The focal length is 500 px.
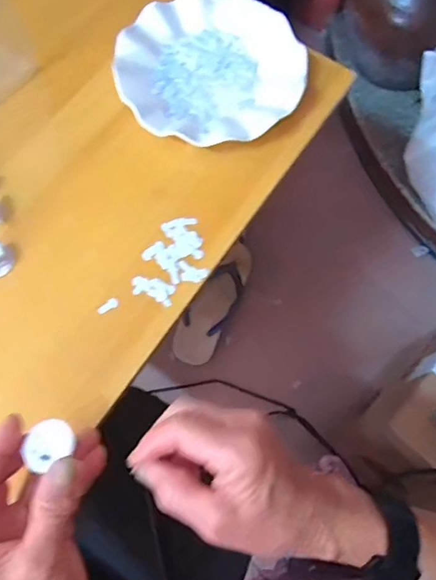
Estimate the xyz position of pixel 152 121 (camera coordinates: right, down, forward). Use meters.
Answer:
(-0.062, -0.160, 0.471)

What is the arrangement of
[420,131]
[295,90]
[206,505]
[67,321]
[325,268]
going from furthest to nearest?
[325,268]
[420,131]
[295,90]
[67,321]
[206,505]

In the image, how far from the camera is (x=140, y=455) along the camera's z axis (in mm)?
311

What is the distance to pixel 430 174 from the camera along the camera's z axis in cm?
87.1

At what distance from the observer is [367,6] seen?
37.02 inches

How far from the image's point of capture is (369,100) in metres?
1.086

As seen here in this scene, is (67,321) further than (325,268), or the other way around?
(325,268)

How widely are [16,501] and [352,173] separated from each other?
0.928 metres

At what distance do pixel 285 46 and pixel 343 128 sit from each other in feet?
2.132

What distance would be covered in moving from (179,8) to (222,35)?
5.4cm

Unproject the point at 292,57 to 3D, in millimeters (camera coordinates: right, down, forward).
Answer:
(74, -232, 498)

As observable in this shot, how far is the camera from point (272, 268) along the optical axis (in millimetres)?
975

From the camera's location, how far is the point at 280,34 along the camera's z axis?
509mm

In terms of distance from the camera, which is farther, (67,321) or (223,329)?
(223,329)

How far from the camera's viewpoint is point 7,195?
44.7 centimetres

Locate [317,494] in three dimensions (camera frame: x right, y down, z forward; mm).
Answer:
(60, 125, 306)

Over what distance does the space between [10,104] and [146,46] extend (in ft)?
0.491

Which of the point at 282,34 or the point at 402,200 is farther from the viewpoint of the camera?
the point at 402,200

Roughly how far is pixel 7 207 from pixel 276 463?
32.3 cm

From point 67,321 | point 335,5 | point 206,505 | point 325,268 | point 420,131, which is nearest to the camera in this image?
point 206,505

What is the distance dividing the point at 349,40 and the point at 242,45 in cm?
63.7

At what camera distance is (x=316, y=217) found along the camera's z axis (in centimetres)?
99.1

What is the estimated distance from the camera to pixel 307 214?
3.240 feet
